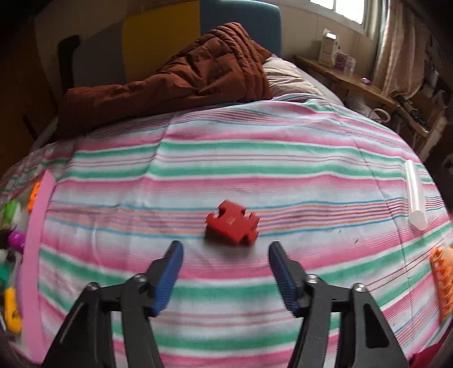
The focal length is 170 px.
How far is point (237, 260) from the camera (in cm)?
14.3
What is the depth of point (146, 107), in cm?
25.8
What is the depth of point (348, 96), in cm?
62.0
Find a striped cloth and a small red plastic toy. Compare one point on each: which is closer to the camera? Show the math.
Striped cloth: pixel (320, 171), depth ~ 19.9 cm
Small red plastic toy: pixel (230, 224), depth ~ 14.9 cm
Compare the depths: 14.9 < 19.9
Closer to the camera: small red plastic toy
